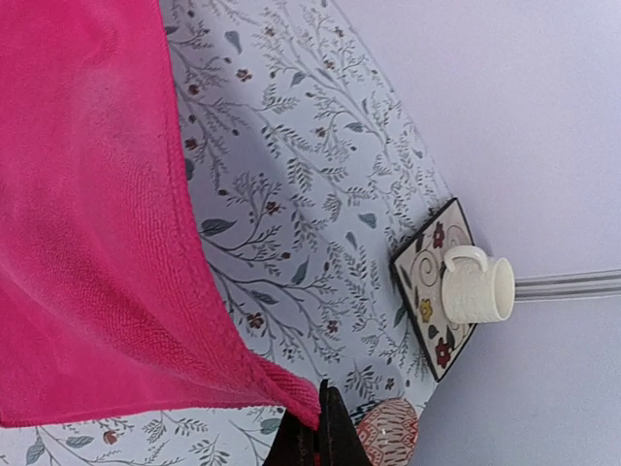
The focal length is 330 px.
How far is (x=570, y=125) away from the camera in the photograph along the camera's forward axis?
1.081 feet

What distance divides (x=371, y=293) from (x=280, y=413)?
16.9 centimetres

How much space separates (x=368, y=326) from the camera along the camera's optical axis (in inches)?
14.50

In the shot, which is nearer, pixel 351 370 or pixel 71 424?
pixel 71 424

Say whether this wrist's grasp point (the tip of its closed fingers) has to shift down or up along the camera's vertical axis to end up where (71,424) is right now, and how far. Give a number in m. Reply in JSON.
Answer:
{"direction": "down", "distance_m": 0.095}

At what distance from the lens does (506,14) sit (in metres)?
0.30

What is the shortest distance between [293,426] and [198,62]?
12.47 inches

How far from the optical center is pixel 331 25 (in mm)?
406

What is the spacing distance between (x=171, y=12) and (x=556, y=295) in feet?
2.29

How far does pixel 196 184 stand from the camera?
27.0 cm

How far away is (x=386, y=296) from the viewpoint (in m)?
0.39

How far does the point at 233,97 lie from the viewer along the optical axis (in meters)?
0.30

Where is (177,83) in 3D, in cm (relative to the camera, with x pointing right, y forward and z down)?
(-12.4, 26.6, -13.4)

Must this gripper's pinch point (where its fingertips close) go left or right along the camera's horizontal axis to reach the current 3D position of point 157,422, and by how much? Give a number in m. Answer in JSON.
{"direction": "left", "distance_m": 0.126}

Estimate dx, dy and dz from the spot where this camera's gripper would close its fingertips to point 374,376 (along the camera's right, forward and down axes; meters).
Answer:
(0.073, 0.271, 0.121)

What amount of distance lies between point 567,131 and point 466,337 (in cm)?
34.4

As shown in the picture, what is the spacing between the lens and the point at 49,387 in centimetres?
16.4

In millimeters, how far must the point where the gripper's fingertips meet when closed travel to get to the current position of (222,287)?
195

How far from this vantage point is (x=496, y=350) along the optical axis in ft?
1.54

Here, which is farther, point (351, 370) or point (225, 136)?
point (351, 370)

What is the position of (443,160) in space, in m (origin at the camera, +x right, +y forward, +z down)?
(0.211, 0.494, -0.112)

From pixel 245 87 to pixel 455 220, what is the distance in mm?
372

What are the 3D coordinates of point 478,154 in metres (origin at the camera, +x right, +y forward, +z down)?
(0.252, 0.448, -0.114)

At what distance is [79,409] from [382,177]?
409 millimetres

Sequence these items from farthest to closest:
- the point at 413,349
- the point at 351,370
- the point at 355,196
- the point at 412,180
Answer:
the point at 412,180 > the point at 413,349 > the point at 355,196 > the point at 351,370

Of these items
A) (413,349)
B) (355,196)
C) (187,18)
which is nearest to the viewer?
(187,18)

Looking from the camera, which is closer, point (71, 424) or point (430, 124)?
point (71, 424)
